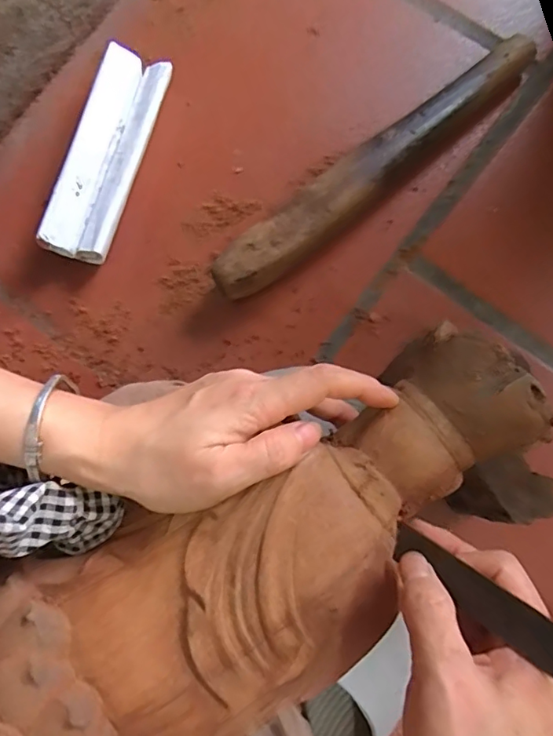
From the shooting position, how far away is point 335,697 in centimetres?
41.6

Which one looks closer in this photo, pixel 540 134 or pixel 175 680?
pixel 175 680

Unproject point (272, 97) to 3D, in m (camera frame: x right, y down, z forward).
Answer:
(-0.005, -0.287, 0.559)

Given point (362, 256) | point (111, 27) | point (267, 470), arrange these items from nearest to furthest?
1. point (267, 470)
2. point (362, 256)
3. point (111, 27)

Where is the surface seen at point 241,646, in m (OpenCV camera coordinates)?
(-0.017, 0.139, 0.262)

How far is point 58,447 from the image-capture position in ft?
0.827

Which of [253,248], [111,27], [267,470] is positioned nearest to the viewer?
[267,470]

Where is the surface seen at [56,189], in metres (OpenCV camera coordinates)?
(-0.205, -0.167, 0.492)

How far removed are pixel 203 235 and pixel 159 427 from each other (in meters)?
0.316

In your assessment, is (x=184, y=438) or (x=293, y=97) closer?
(x=184, y=438)

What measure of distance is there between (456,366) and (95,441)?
7.36 inches

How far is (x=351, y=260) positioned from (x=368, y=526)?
32.1cm

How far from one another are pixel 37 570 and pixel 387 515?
0.617 ft

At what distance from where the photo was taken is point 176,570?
267 millimetres

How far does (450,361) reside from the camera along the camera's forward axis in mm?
277

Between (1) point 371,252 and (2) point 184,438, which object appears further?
(1) point 371,252

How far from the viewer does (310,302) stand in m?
0.519

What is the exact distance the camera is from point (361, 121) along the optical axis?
55.8cm

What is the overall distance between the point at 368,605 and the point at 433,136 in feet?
1.428

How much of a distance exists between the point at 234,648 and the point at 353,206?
0.380 metres

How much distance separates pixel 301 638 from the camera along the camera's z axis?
0.266 m

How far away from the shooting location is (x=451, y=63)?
56.7cm

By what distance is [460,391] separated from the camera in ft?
0.892
